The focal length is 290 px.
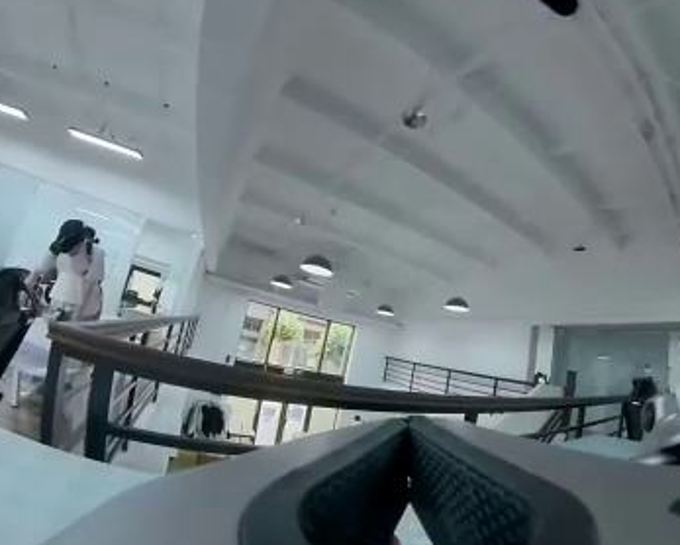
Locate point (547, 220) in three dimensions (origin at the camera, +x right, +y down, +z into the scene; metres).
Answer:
(3.565, -0.955, 4.267)

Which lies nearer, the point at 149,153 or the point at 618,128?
the point at 618,128

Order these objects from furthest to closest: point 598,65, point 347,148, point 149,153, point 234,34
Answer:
point 149,153 > point 347,148 > point 598,65 > point 234,34

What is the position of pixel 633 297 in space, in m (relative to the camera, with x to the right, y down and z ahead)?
(5.191, 0.419, 3.628)

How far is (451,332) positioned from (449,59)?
17.517ft

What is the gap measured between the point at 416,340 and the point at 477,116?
4.969 metres

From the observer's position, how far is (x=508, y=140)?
116.86 inches

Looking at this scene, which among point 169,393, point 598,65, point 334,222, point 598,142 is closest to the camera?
point 598,65

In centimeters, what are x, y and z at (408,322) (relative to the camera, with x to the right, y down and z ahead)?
(160.6, 119.7, 679.6)

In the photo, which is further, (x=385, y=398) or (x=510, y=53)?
(x=510, y=53)

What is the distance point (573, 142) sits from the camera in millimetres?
2528

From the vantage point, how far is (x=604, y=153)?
2.430 m

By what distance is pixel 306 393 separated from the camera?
916 millimetres

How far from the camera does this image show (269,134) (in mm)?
4135

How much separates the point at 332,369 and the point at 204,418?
11.057 ft

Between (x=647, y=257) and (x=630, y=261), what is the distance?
0.345 m

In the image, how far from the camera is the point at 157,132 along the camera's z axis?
4420 millimetres

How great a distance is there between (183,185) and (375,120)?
3.574 m

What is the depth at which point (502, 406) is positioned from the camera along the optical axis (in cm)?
119.8

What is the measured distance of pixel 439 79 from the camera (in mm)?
2530

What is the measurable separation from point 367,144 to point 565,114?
2.456 metres

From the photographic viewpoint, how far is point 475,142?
3.216m

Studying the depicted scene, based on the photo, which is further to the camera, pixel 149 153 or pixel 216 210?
pixel 149 153
